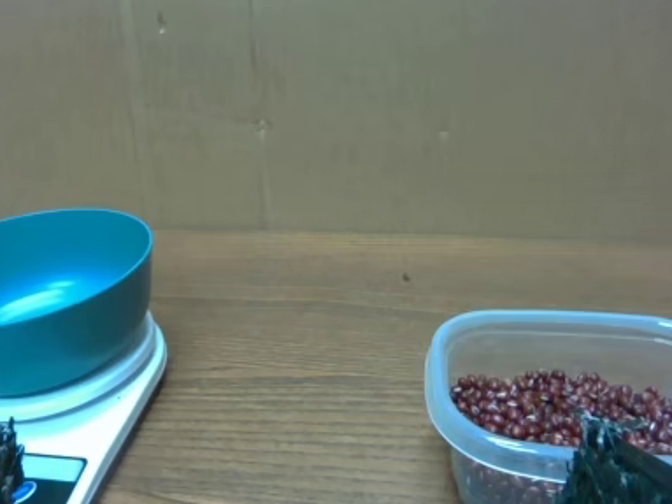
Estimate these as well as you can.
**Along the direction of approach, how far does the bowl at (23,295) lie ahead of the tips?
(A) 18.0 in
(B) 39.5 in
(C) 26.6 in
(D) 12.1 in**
D

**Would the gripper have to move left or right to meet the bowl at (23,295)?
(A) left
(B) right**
A

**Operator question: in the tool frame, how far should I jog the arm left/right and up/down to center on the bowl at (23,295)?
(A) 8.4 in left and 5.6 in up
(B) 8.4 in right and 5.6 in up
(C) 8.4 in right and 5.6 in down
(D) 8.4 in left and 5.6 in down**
D

